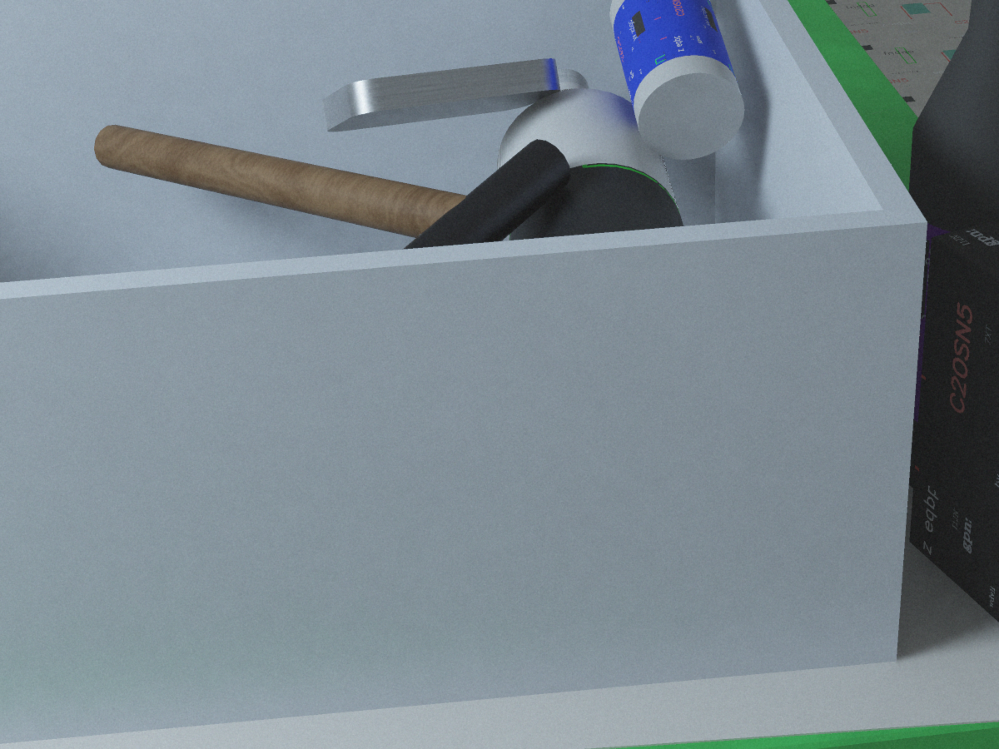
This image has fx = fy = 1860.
how far away is the hammer at <348, 189> from the tray at <439, 94>
Measure in cm. Format: JSON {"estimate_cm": 7.0}
how far away is the surface at <817, 466> from the surface at <912, 267>
Measure in cm. Format: JSON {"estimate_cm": 9.7}
how far away is the surface at <877, 635> from the surface at <328, 1>
Measure in cm. Format: JSON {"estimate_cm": 48.3}
